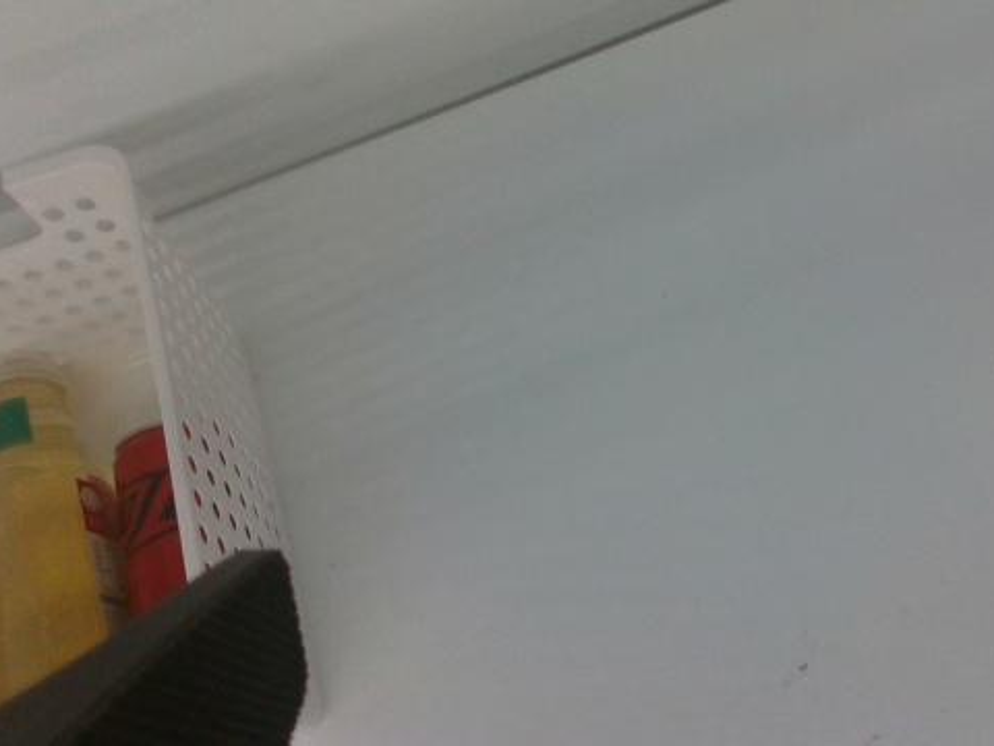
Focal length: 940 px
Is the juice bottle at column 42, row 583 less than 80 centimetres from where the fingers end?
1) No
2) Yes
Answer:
2
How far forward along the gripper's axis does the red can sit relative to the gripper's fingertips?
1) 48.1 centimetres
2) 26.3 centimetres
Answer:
2
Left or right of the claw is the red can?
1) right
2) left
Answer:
2
